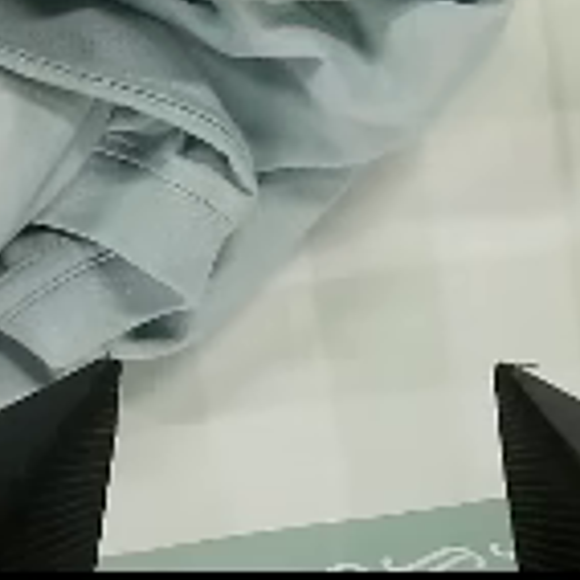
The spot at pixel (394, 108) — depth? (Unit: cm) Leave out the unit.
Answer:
25
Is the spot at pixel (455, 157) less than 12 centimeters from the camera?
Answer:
No.
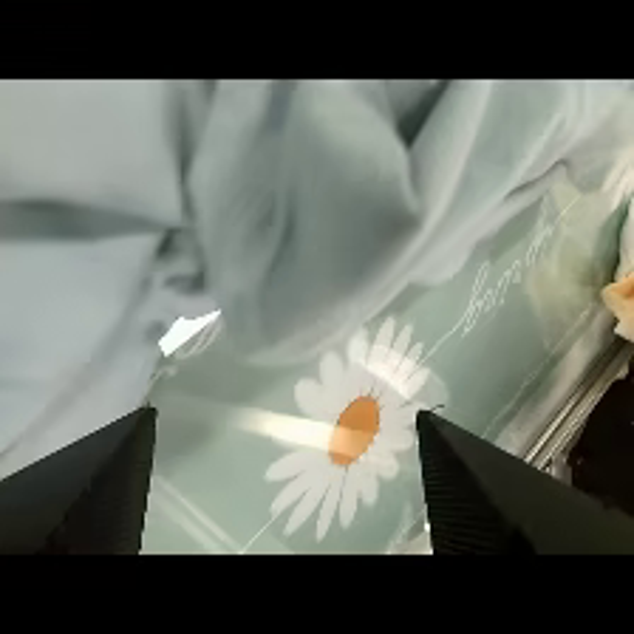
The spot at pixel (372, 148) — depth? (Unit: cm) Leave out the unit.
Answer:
29
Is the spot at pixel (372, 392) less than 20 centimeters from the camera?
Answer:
No.
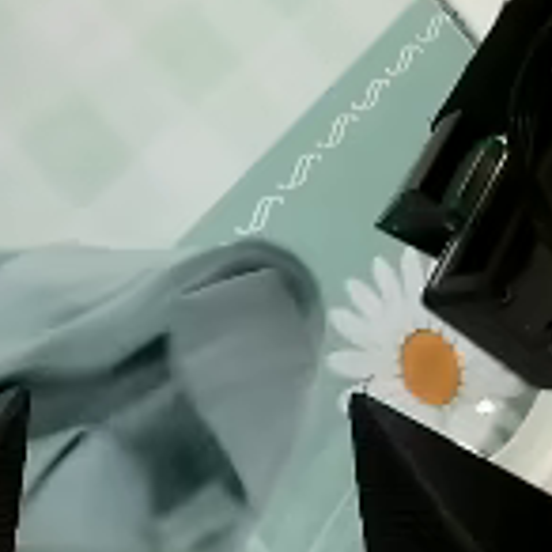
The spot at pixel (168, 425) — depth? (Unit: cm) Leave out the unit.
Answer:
36
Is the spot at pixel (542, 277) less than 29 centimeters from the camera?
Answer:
Yes.
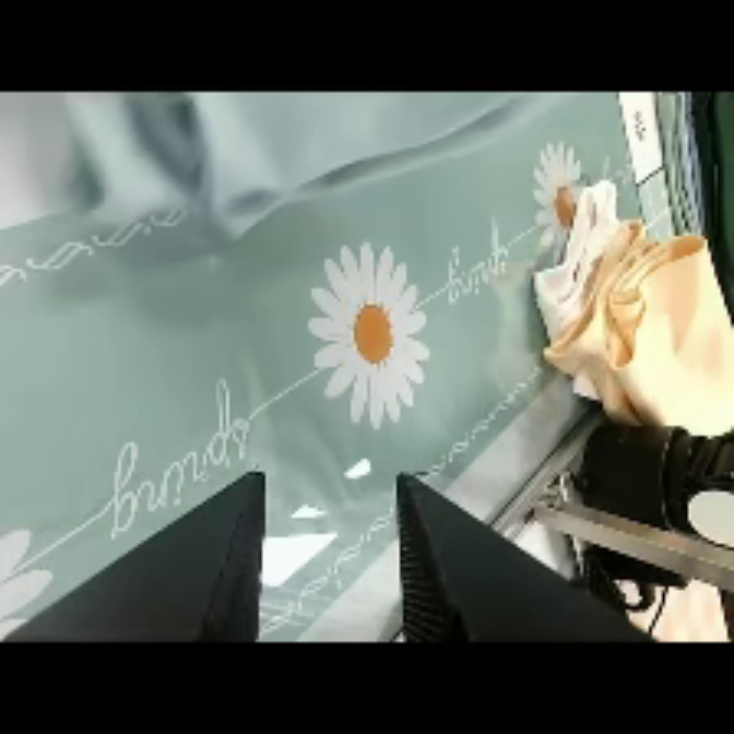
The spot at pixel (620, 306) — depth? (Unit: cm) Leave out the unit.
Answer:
67
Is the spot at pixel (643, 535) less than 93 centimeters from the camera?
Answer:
Yes.
